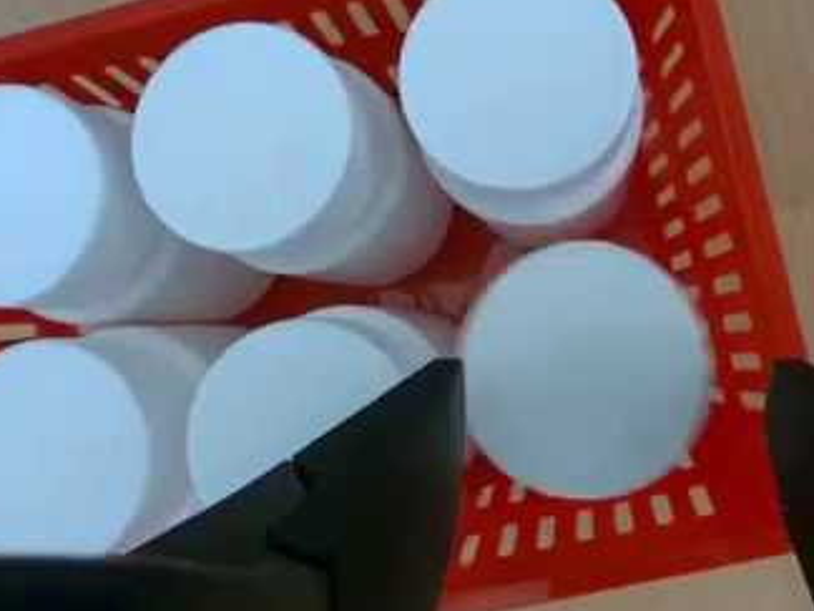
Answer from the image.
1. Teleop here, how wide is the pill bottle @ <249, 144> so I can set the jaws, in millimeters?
About 32 mm.
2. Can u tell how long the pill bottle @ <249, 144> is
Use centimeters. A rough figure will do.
About 6 cm.
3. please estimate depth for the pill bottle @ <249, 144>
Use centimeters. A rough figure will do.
About 12 cm.
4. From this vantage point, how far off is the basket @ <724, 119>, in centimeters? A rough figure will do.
About 13 cm.
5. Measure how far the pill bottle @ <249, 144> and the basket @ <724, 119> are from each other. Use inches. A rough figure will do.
About 3 in.
